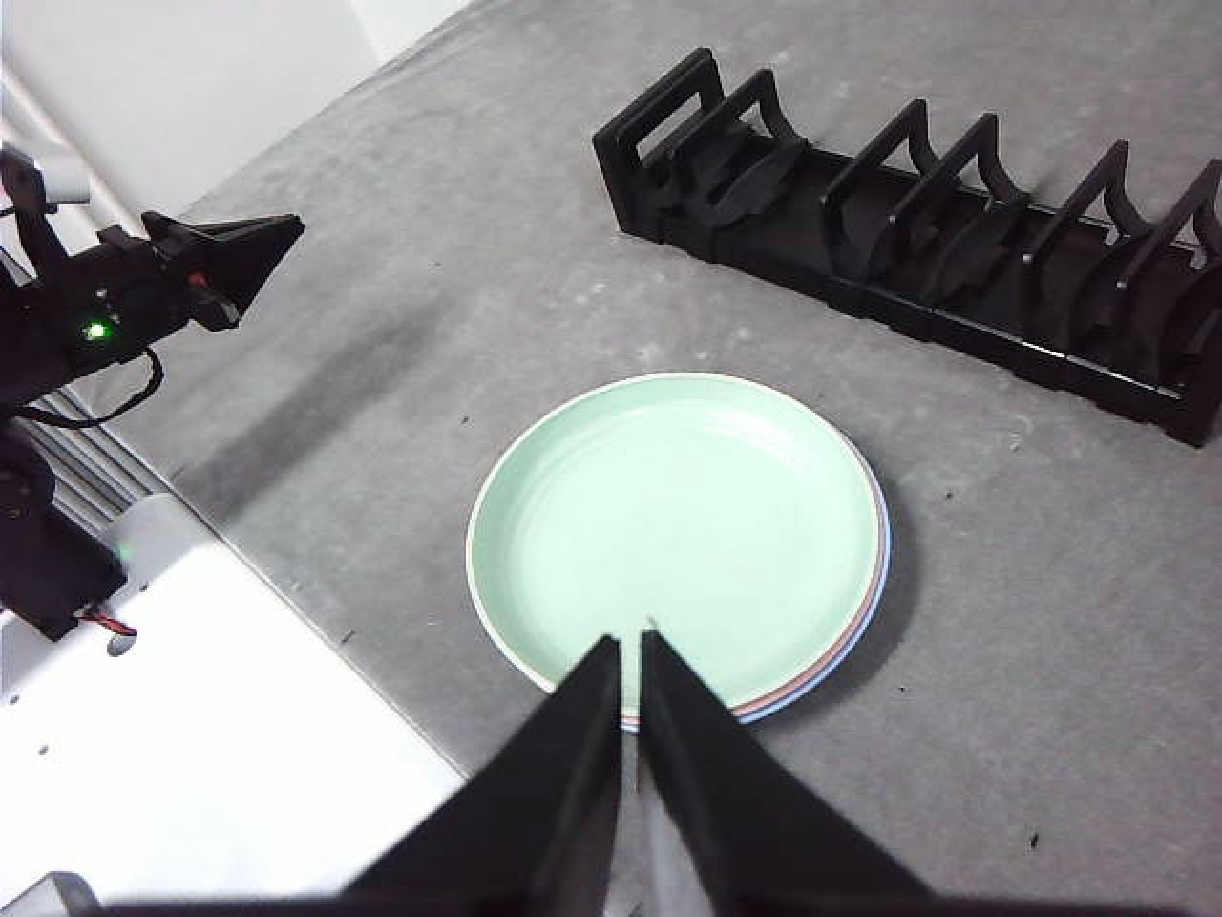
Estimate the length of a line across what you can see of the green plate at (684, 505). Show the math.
Real span ≈ 20.7 cm
Opposite edges: (466, 558), (887, 537)
Span in the image = √((887 − 466)² + (558 − 537)²) = 422 px
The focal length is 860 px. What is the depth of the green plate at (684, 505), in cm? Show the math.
Distance from the camera = focal length × real span ÷ span in the image = 860 × 20.7 ÷ 422 = 42.2 cm
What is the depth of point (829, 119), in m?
0.656
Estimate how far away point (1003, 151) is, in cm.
58.0
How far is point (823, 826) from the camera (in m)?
0.075
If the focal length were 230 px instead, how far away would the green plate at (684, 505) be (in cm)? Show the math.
Distance from the camera = focal length × real span ÷ span in the image = 230 × 20.7 ÷ 422 = 11.3 cm
